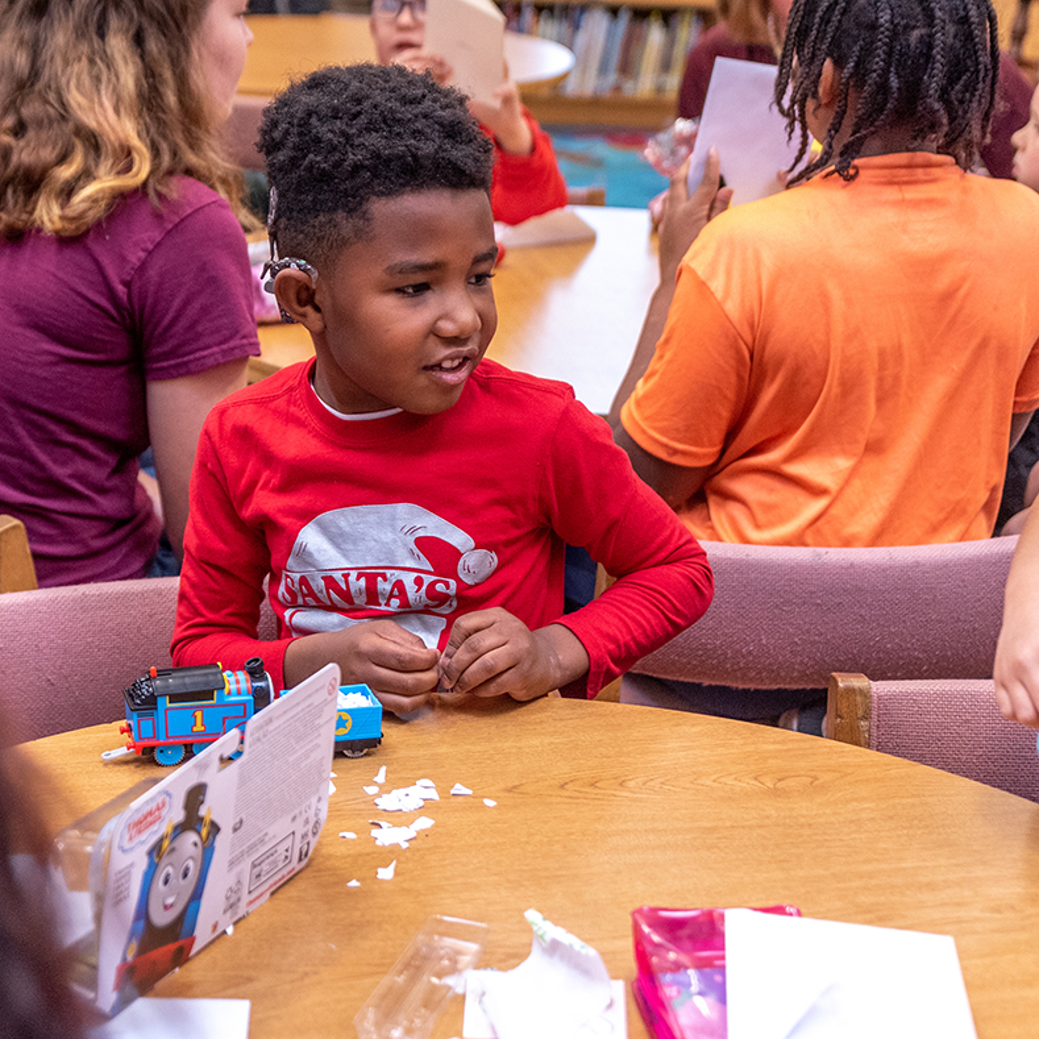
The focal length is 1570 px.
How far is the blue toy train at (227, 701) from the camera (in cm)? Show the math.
Edges: (125, 718), (381, 704)
True span ~ 20.3 cm
Span in pixels = sqrt((381 - 125)**2 + (718 - 704)**2) = 256 px
Depth = focal length * true span / span in pixels = 1570 * 20.3 / 256 = 124.5 cm
